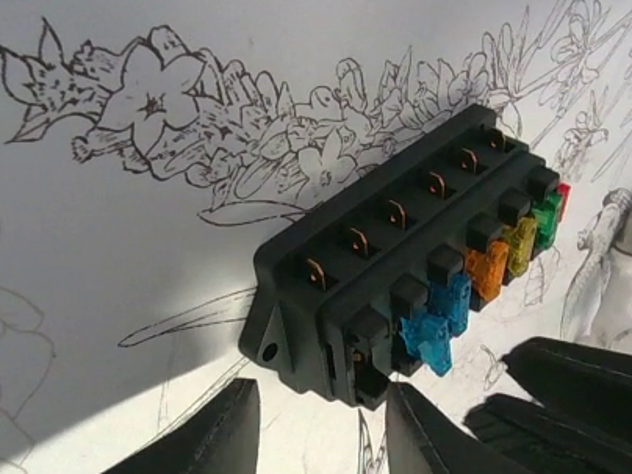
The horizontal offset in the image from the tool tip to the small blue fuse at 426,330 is 3.1 centimetres right.
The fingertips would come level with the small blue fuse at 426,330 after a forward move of 1.5 centimetres.
